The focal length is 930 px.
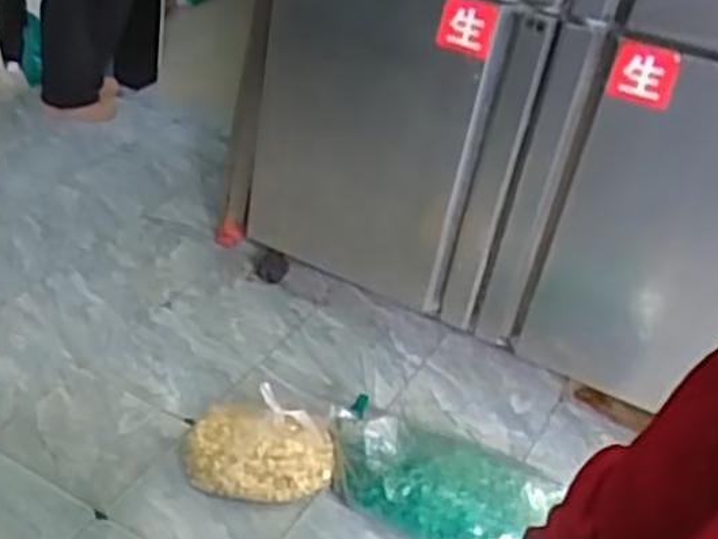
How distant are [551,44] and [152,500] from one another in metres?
1.102

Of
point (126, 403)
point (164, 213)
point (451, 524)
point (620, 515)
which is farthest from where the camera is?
point (164, 213)

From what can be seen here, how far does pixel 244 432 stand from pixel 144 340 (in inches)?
17.18

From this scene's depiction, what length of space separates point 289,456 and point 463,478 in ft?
1.033

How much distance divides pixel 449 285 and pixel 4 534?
3.408 ft

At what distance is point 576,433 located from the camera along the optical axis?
2.222 meters

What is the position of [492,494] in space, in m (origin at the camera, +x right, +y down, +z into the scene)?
(0.231, 0.404, 1.712)

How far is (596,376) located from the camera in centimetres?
207.8

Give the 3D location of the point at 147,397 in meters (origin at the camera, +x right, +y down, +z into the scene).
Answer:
(-0.444, 0.269, 1.912)

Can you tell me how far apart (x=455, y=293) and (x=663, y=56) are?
2.033 ft

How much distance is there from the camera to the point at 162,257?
7.525ft

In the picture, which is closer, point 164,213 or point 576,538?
point 576,538

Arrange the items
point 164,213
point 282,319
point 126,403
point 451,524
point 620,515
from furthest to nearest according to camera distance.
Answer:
point 164,213
point 282,319
point 126,403
point 451,524
point 620,515

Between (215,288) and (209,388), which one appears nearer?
(209,388)

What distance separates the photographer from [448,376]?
214.6 cm

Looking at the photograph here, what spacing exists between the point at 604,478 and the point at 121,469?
1.445m

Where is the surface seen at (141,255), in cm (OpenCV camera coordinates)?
(-54.8, -3.3, 230.1)

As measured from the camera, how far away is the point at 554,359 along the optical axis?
2070mm

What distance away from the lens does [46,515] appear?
1.585 m

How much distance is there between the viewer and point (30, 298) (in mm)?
2084

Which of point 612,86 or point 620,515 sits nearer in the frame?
point 620,515

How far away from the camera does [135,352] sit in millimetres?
2018

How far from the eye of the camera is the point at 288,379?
2.032 m
